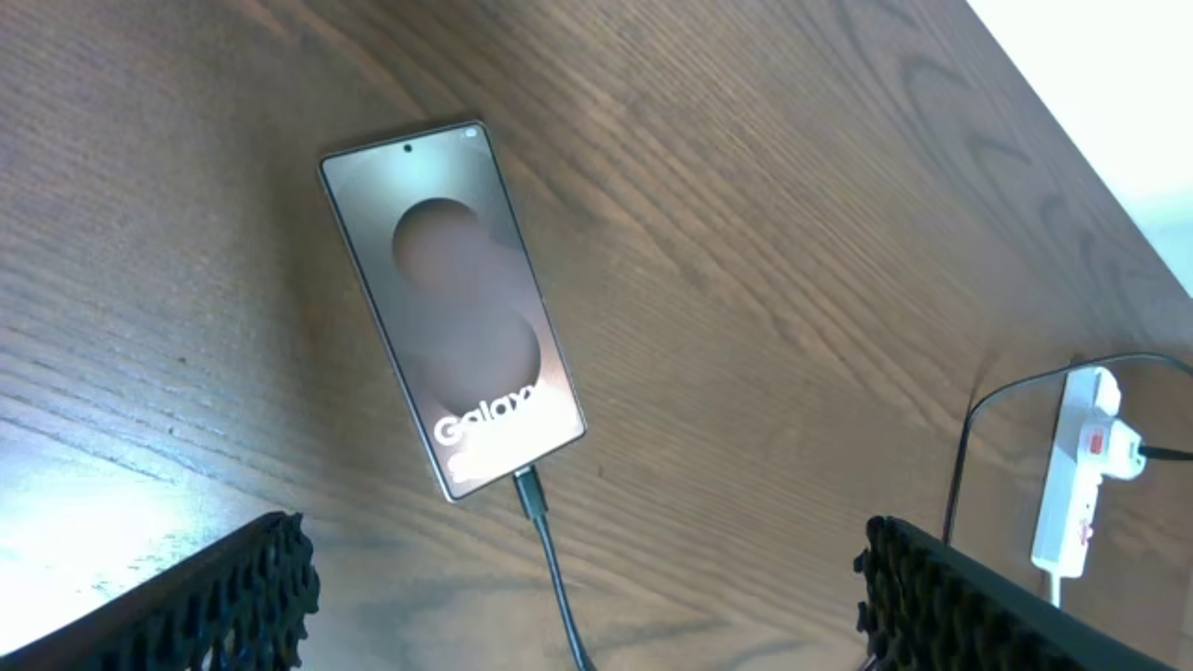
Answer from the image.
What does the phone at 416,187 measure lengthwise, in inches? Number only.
6.3
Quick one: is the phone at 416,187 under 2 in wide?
no
